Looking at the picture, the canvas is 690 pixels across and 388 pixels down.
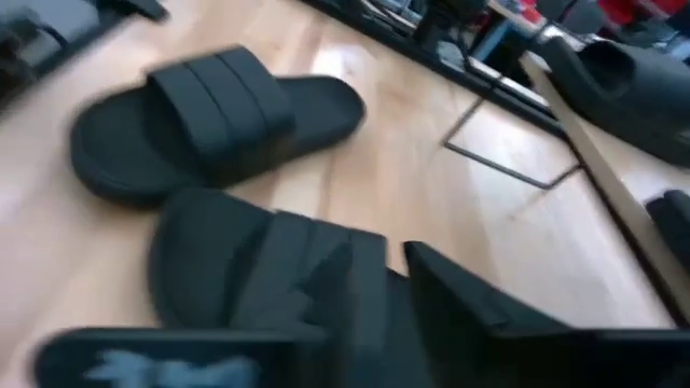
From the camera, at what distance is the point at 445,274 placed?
7.9cm

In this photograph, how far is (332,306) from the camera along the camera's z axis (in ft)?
0.212

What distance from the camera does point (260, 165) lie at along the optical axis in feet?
0.864

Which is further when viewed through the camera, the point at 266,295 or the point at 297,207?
the point at 297,207

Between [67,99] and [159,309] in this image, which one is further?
[67,99]

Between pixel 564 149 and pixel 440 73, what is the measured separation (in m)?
0.282

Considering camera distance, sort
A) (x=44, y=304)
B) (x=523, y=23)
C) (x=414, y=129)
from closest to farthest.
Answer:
(x=44, y=304)
(x=414, y=129)
(x=523, y=23)

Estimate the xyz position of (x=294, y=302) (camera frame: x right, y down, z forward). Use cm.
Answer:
(-1.0, 2.0, 6.6)

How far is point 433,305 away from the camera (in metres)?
0.081

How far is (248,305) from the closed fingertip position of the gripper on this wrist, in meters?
0.108

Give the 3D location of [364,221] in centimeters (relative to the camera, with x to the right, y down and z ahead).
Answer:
(1.7, 2.4, 30.7)

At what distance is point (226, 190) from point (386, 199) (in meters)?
0.149

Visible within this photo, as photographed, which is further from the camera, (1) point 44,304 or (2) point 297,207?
(2) point 297,207

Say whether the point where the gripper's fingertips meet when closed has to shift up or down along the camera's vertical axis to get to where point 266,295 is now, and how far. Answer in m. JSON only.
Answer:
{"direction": "down", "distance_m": 0.038}

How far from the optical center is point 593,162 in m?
0.258

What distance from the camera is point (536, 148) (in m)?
0.593

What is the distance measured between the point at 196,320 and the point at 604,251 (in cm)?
52.4

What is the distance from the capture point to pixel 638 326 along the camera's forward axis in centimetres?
39.9

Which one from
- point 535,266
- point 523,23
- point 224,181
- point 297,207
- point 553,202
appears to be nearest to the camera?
point 224,181

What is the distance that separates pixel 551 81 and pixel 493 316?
30.9 cm

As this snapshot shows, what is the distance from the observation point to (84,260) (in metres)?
0.192

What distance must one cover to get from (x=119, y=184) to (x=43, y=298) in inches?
2.64

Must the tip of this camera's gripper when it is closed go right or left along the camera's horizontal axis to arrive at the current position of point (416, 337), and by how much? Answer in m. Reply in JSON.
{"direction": "right", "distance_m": 0.037}

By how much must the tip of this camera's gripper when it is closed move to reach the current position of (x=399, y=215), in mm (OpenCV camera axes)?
(40, 1, 224)

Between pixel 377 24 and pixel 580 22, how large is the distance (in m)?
3.345

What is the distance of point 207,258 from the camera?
0.649 ft

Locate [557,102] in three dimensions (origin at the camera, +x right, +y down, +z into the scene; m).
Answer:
(0.184, -0.080, 0.301)
